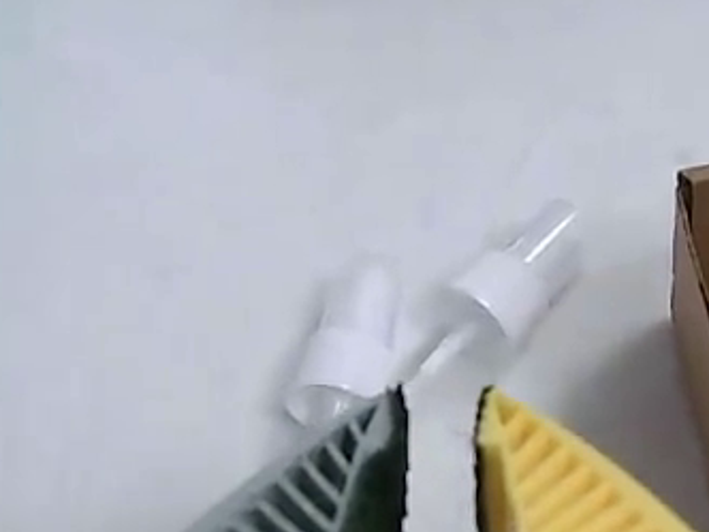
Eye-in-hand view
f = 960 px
Q: am i right that the surface at [167, 362] is further from camera than the surface at [246, 20]
1: No
2: Yes
A: 1
Q: am i right that the surface at [669, 229] is further from camera than the surface at [690, 402]
1: Yes
2: No
A: 1
Q: am i right that the surface at [387, 306] is further from camera than the surface at [411, 1]
1: Yes
2: No
A: 2
Q: Any idea how far the surface at [387, 306] is from the surface at [246, 20]?
1: 0.156 meters
2: 0.073 meters
A: 1
Q: Can you measure the surface at [669, 229] to the surface at [663, 415]?
1: 0.061 meters
2: 0.033 meters
A: 1
Q: Calculate the distance from the surface at [167, 362] to the surface at [411, 1].
1: 0.488 meters
2: 0.168 meters
3: 0.342 meters
4: 0.240 meters
A: 2
Q: How far does the surface at [663, 415] lie from the point of view of this shot?
1: 0.465 meters
2: 0.225 meters
A: 2
